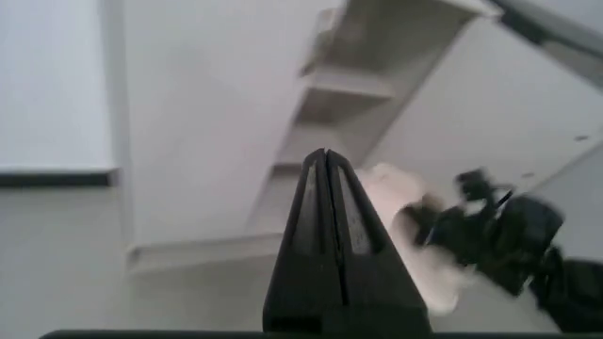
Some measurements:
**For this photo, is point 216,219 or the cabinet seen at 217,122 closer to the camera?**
The cabinet seen at 217,122

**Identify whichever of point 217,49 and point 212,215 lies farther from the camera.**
Point 212,215

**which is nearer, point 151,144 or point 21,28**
Point 151,144

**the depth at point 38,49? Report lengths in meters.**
Approx. 0.450 metres

